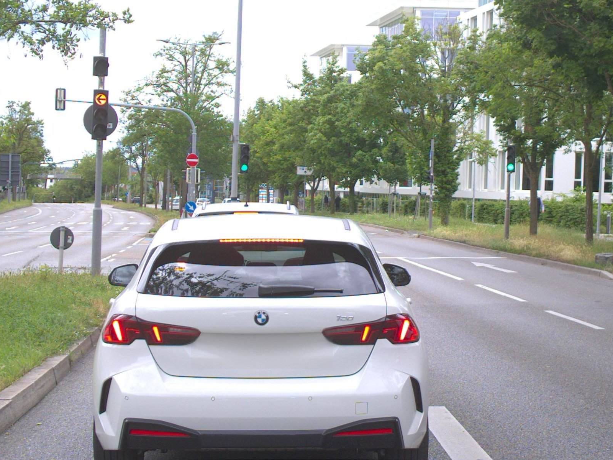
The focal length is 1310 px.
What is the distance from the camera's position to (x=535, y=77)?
39385 mm

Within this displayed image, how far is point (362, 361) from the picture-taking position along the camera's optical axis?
21.4ft

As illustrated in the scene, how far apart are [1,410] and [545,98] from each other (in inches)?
1229

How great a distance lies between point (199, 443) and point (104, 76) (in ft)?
53.9

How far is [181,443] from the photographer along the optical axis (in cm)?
646

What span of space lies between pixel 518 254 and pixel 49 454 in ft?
101

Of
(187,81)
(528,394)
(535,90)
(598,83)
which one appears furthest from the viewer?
(187,81)

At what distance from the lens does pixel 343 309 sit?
6498 mm

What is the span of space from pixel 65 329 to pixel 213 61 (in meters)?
65.2

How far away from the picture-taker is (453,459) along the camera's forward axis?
8.02 meters

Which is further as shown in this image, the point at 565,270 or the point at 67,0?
the point at 565,270

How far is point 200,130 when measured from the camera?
6493cm

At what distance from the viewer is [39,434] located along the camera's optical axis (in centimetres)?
877

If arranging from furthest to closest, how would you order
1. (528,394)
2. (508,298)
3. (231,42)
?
1. (231,42)
2. (508,298)
3. (528,394)

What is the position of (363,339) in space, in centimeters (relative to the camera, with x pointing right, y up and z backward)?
(28, -54, -654)

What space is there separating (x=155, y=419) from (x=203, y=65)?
71702 millimetres

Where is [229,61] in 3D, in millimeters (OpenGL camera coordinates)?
(-4533, 9861, -77543)

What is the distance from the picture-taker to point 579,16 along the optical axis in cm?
3424

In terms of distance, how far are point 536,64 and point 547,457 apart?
3259cm

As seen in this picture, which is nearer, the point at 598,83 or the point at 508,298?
the point at 508,298

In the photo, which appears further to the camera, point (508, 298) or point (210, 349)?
point (508, 298)

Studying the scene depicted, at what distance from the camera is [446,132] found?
64505mm

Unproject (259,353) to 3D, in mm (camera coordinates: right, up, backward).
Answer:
(-232, -608, -6515)
